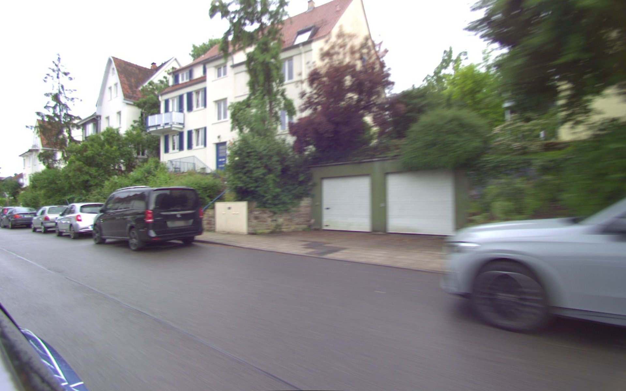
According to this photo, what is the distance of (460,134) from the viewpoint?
1028 centimetres

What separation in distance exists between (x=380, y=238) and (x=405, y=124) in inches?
238

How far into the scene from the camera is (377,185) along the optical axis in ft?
40.6

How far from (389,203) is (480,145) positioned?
12.0 ft

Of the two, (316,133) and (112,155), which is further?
(112,155)

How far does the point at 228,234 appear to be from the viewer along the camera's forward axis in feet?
39.5

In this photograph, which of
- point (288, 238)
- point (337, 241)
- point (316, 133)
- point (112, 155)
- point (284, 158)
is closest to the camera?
point (337, 241)

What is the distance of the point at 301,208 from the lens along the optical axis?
45.8ft

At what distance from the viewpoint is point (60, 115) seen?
3376 centimetres

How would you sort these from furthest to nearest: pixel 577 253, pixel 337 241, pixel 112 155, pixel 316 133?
pixel 112 155 → pixel 316 133 → pixel 337 241 → pixel 577 253

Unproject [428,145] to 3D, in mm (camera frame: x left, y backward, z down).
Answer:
(-4035, -10879, -1607)

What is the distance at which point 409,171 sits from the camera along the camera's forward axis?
11.8 metres

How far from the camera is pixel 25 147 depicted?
5279 centimetres

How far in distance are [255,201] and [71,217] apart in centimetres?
820

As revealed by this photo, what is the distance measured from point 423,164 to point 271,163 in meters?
6.01

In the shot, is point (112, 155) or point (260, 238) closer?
point (260, 238)

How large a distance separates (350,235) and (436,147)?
3.98 m

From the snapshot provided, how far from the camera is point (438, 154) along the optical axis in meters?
10.4

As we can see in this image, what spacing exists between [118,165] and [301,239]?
27.3m

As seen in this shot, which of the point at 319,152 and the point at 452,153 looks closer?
the point at 452,153

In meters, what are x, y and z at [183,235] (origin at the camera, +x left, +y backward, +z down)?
(3.81, -9.94, 1.21)

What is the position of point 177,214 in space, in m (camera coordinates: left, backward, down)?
(3.97, -9.86, 0.59)

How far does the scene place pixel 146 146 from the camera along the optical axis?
1120 inches
